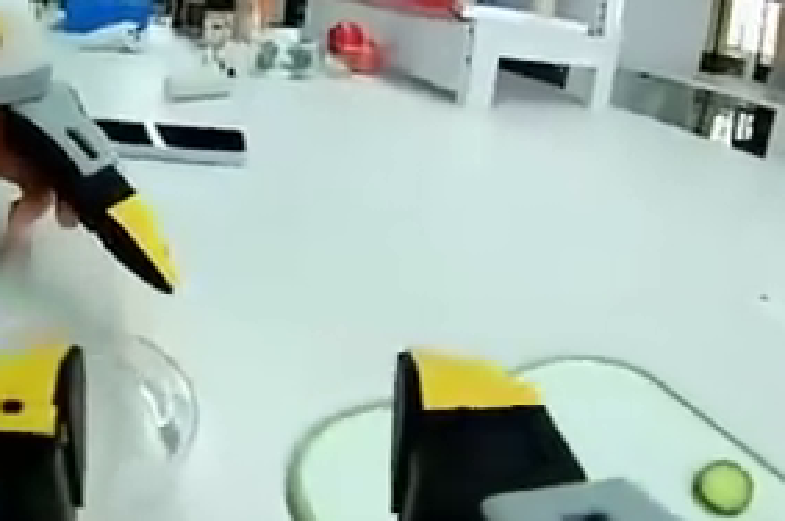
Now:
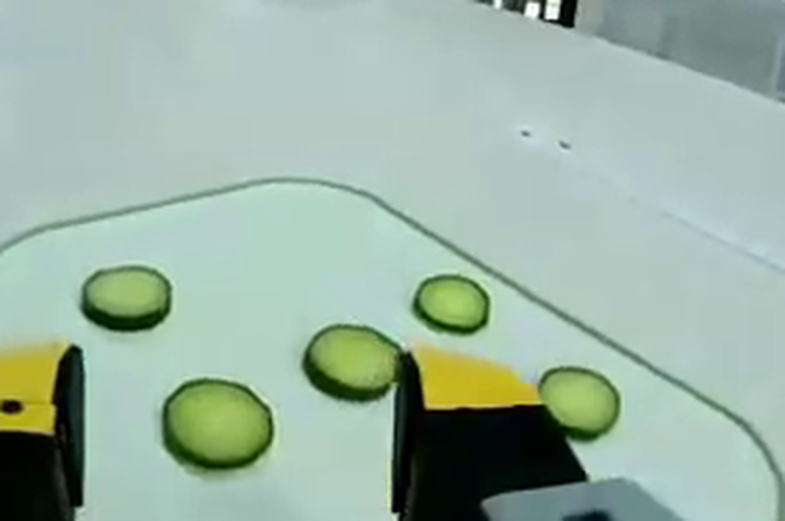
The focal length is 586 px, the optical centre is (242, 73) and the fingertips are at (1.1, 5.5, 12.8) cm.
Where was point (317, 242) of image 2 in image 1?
[610, 426]
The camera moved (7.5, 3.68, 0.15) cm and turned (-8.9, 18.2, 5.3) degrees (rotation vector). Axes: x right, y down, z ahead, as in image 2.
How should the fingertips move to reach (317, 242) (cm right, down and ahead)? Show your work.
Match in image 1: (610, 426)
Lens distortion: too large to triangulate
Depth ≈ 25.4 cm
Right of the camera ≈ 3.4 cm
Down from the camera ≈ 7.6 cm
From the fingertips = (right, down, depth) - fingertips = (3.4, 7.6, 25.4) - (1.1, 5.5, 12.8) = (2.3, 2.1, 12.6) cm
Between the fingers? no
